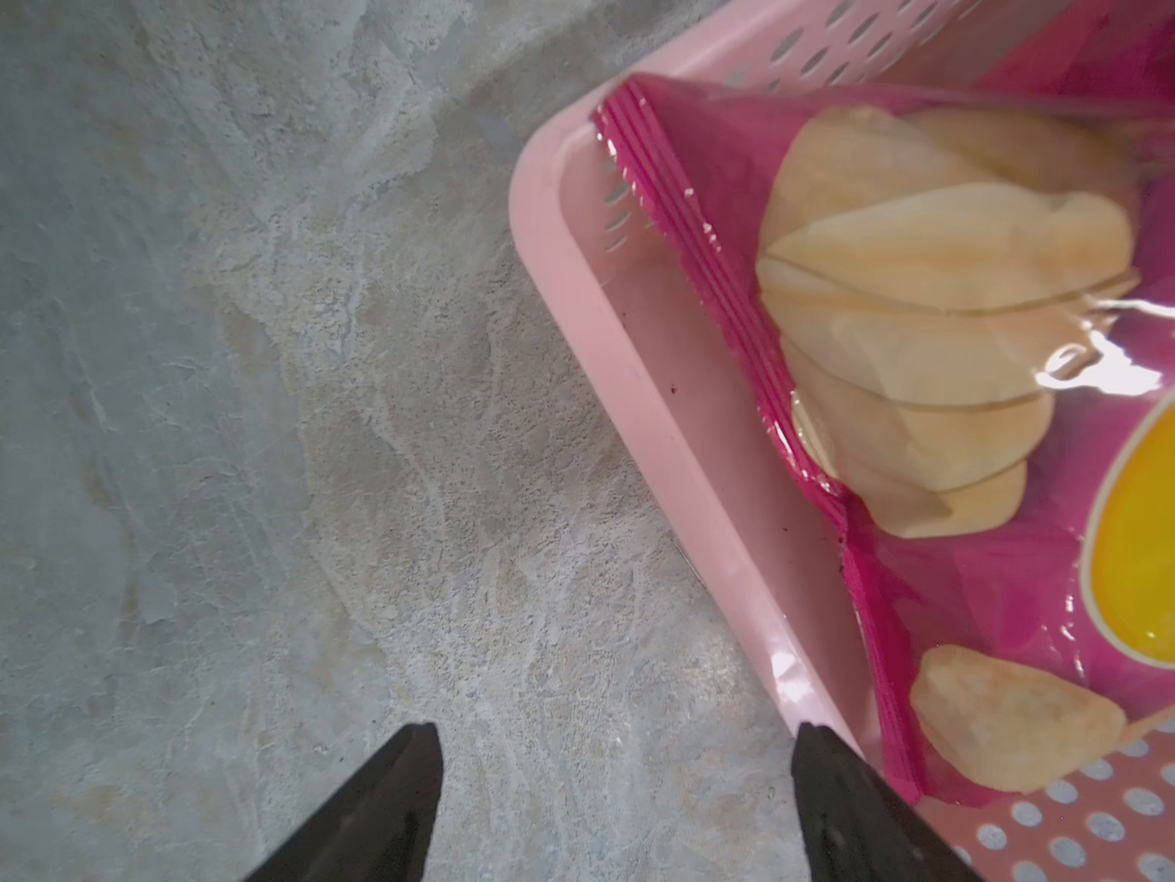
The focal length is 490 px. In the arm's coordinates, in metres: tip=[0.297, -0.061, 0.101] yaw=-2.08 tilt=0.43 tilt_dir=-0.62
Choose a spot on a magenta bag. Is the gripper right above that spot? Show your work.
Magenta bag: pixel (1032, 328)
Going straight down, the gripper lands at: (609, 593)
Gap right in the image ~ 0.071 m
Gap up in the image ~ 0.072 m
Image right, in the arm's axes = (cos(yaw), sin(yaw)) = (cos(-2.08), sin(-2.08)) = (-0.487, -0.873)
Image up, in the arm's axes = (-sin(yaw), cos(yaw)) = (0.873, -0.487)
Move = gap right * image right + gap up * image up = 0.071 * (-0.487, -0.873) + 0.072 * (0.873, -0.487) = (0.028, -0.097) m
Goal = tip + move = (0.297, -0.061) + (0.028, -0.097) = (0.325, -0.158) m
Distance to move = sqrt(0.028**2 + (-0.097)**2) = 0.101 m
Lined up (within 0.02 m)? 0.101 >= 0.02, so no
